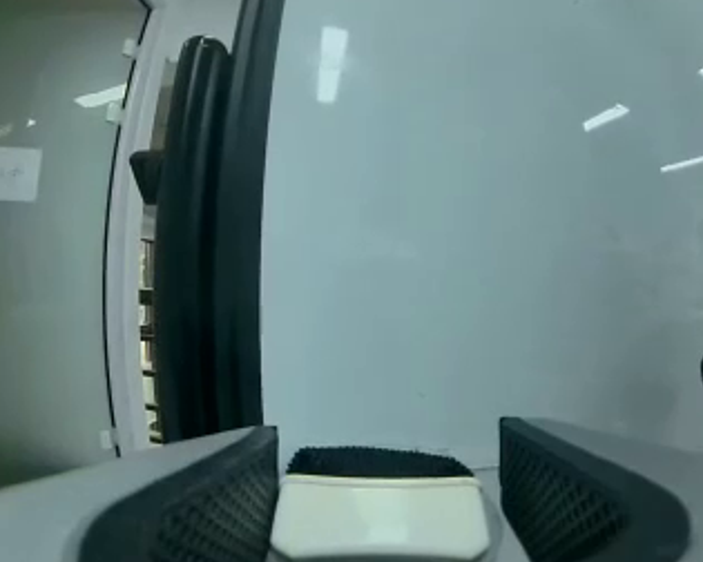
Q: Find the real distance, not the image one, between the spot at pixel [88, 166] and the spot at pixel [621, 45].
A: 1582mm
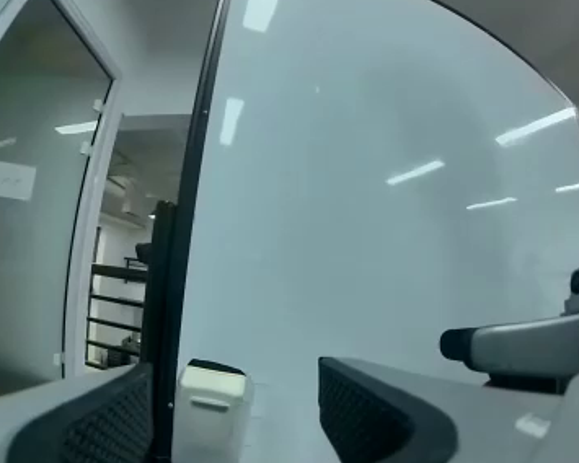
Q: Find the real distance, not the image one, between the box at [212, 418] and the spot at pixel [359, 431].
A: 163mm
